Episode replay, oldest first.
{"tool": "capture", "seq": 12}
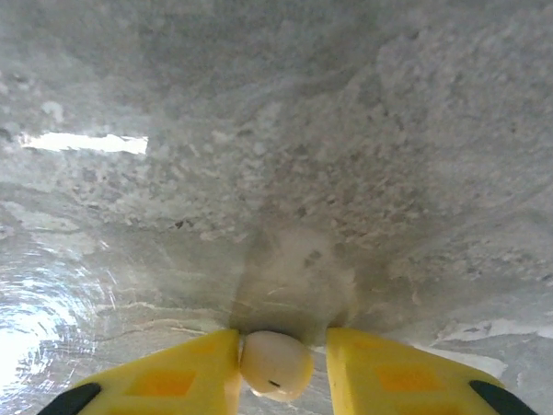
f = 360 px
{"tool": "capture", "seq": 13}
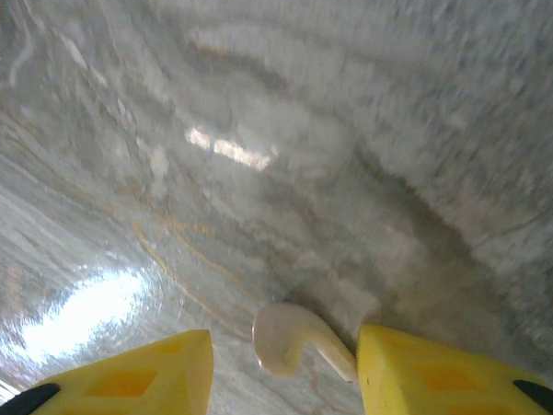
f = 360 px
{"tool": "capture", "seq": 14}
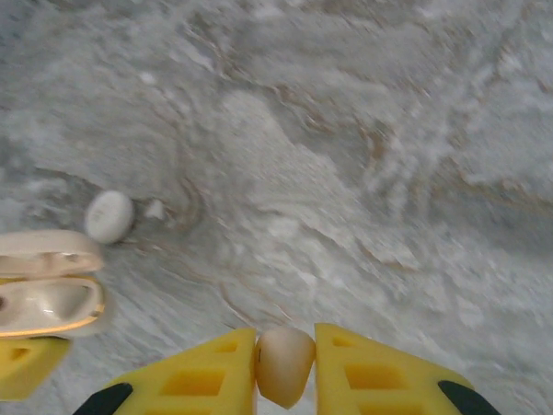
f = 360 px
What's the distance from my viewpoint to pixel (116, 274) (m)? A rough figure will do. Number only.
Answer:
0.32
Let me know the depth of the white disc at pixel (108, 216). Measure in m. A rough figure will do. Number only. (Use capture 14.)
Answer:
0.32
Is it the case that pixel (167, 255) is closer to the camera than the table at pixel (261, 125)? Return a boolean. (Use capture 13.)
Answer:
false
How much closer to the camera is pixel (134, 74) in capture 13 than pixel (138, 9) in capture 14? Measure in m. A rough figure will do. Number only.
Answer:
0.40
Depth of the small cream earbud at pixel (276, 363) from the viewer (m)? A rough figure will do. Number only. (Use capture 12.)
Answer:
0.08
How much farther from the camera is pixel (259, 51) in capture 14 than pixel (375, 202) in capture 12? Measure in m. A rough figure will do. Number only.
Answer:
0.27
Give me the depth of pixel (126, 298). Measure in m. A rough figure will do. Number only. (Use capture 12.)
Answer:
0.08
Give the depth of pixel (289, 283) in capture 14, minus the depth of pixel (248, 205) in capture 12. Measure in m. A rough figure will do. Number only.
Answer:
0.17
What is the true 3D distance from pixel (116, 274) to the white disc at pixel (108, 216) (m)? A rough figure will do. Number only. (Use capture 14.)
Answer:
0.05
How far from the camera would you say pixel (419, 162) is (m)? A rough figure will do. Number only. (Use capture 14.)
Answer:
0.22
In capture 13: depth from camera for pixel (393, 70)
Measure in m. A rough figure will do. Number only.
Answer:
0.06
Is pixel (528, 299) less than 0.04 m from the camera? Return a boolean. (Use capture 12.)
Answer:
false
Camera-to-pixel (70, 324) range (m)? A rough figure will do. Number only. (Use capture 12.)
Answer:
0.09
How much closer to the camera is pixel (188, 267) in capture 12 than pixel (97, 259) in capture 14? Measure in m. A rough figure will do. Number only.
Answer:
0.08
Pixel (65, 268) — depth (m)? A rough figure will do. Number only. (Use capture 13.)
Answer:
0.14
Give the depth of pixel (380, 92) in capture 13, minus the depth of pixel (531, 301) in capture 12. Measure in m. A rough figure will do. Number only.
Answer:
-0.02
